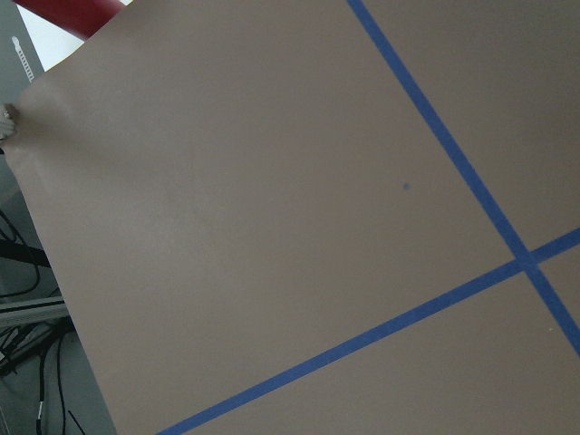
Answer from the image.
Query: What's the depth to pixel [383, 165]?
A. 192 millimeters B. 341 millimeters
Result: B.
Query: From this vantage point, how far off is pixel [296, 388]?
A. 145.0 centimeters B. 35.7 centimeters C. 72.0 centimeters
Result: B.
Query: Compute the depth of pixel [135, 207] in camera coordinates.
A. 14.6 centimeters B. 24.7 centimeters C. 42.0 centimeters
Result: C.
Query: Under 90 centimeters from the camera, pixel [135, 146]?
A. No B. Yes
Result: B.
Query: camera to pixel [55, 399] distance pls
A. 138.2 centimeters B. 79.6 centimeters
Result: A.
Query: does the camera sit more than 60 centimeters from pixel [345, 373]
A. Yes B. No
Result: B.
